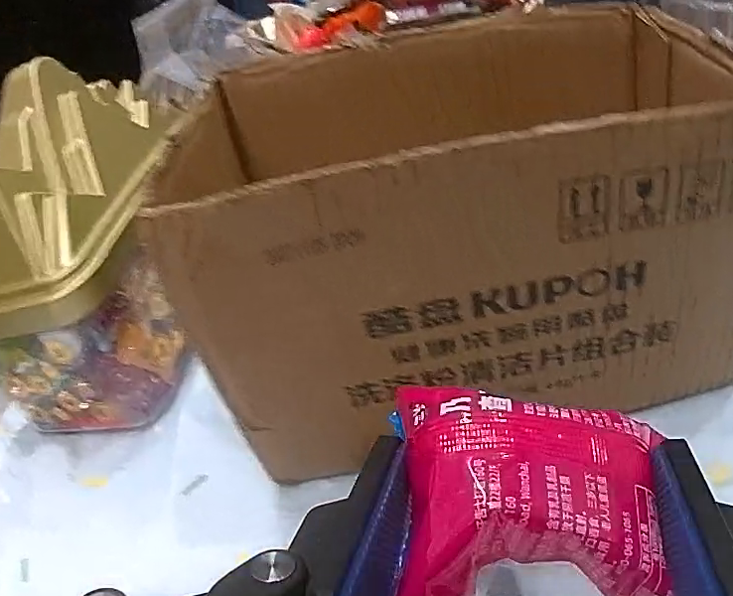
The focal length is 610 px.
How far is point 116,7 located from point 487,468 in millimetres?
1994

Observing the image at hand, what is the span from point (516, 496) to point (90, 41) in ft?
6.52

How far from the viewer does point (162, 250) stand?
0.642ft

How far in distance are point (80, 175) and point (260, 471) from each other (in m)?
0.19

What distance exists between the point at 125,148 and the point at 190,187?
0.14m

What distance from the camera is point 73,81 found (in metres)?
0.33

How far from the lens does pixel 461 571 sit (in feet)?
0.30

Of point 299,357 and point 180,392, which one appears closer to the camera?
point 299,357

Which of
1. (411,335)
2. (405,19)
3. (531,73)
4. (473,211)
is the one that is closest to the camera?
(473,211)

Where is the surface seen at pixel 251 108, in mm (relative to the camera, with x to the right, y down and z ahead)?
(-65, -98, 312)

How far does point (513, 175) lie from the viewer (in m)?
0.18

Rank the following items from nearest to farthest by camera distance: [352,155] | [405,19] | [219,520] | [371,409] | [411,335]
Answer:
[411,335], [371,409], [219,520], [352,155], [405,19]

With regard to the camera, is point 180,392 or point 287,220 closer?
point 287,220

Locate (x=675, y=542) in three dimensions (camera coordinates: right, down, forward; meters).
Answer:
(0.045, 0.038, 0.078)

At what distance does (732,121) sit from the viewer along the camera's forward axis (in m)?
0.17

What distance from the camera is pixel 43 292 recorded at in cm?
27.9

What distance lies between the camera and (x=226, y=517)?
10.90 inches

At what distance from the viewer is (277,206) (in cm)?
18.7

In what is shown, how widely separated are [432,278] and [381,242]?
0.074 feet

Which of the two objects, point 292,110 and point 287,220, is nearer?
point 287,220

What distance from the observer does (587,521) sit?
85mm

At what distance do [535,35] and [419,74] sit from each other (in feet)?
0.21

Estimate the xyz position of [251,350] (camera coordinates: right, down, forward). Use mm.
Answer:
(-43, 19, 223)
